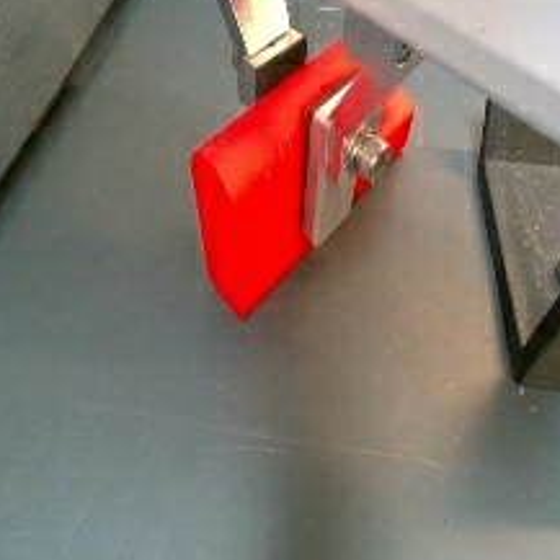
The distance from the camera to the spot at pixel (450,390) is 133 mm.
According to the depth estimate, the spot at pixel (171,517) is 115 mm from the camera.
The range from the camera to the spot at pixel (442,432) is 127 mm.
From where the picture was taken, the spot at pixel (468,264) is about 157 mm away.
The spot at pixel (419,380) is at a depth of 135 mm.
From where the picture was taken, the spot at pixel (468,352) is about 139 mm away.
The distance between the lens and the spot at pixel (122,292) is 152 mm.
